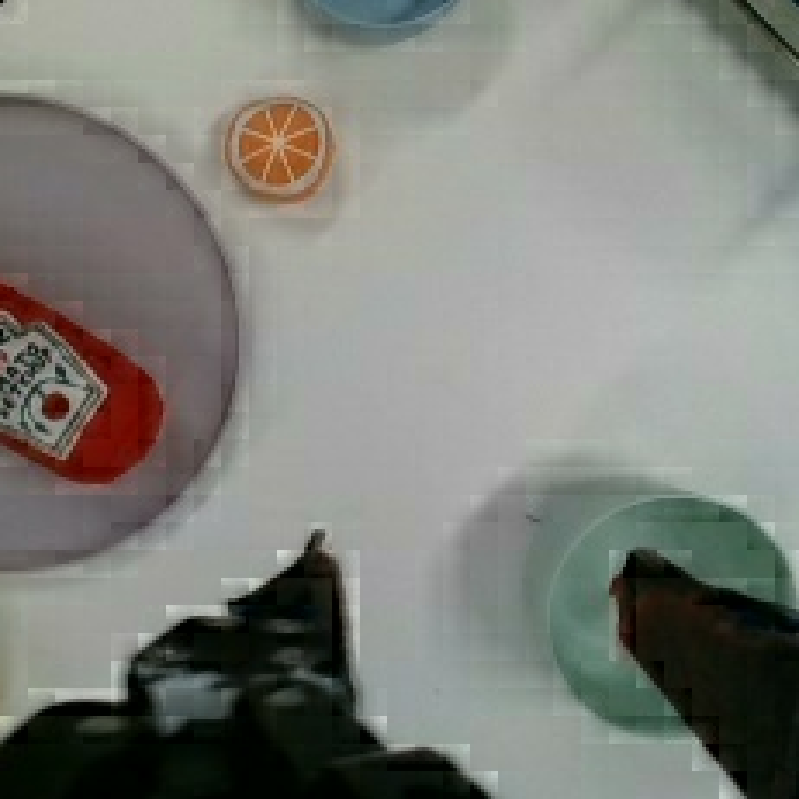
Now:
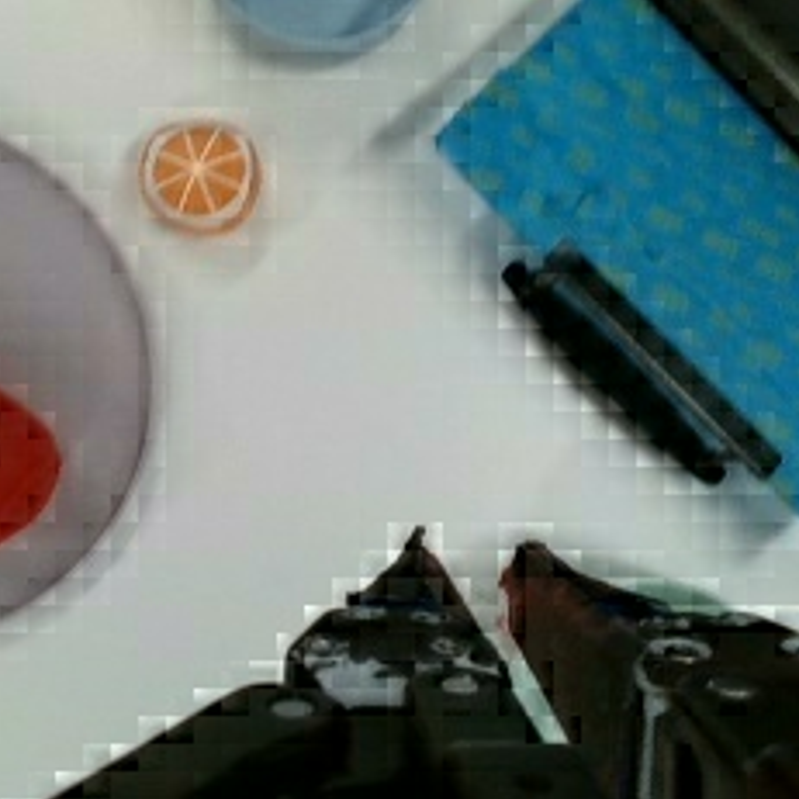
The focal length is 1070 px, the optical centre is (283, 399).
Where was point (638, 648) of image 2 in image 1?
on the gripper
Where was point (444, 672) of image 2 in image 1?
on the gripper
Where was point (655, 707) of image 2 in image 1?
on the gripper
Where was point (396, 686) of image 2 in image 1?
on the gripper
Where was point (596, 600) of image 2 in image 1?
on the gripper
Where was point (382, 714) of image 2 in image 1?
on the gripper
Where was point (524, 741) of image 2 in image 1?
on the gripper
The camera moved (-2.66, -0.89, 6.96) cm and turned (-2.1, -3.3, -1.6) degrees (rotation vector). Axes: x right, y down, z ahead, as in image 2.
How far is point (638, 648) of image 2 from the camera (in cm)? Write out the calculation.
In image 1: it moves with the camera, so can't triangulate
Depth by eye ≈ 13.4 cm
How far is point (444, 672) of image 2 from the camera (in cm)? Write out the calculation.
In image 1: it moves with the camera, so can't triangulate
Depth by eye ≈ 11.6 cm
